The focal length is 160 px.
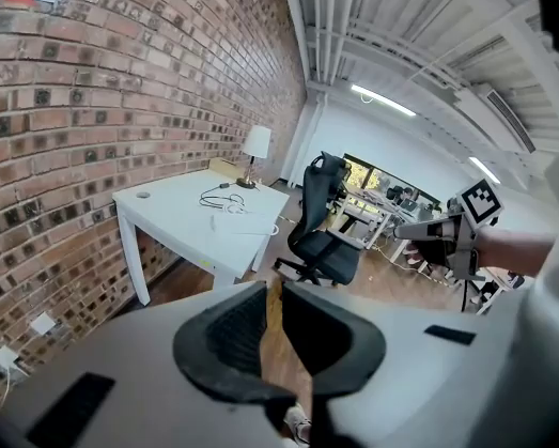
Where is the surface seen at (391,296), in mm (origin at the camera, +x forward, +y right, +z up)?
(1743, 1395, -939)

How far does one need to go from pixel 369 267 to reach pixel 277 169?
2711 mm

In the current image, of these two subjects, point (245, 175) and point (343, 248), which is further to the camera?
point (343, 248)

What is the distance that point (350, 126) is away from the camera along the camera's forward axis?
3.305m

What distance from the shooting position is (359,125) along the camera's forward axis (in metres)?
3.249

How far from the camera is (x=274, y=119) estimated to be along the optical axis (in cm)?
186.8

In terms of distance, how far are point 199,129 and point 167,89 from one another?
12.73 inches

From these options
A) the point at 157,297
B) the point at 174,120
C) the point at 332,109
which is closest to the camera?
the point at 174,120

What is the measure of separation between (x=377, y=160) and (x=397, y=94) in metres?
1.630

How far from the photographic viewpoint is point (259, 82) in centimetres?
107.2

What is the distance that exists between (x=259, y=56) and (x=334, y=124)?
311.0 cm

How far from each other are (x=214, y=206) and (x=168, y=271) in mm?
791

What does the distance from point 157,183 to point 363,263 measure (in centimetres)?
251.4

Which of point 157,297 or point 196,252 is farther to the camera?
point 157,297

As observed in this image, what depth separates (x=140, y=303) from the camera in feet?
2.614

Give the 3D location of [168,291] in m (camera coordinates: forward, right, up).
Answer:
(0.958, -0.760, -0.486)

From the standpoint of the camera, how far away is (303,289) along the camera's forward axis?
0.324ft

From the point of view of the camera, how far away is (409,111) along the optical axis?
1.797 metres

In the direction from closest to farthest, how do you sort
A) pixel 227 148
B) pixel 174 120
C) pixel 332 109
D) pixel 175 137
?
pixel 174 120 → pixel 175 137 → pixel 227 148 → pixel 332 109

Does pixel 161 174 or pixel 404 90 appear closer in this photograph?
pixel 161 174

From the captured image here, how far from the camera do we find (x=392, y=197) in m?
3.132

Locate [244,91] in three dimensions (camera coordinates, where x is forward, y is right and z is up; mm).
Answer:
(960, -263, 990)

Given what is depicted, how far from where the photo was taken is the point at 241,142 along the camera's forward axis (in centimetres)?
133.1
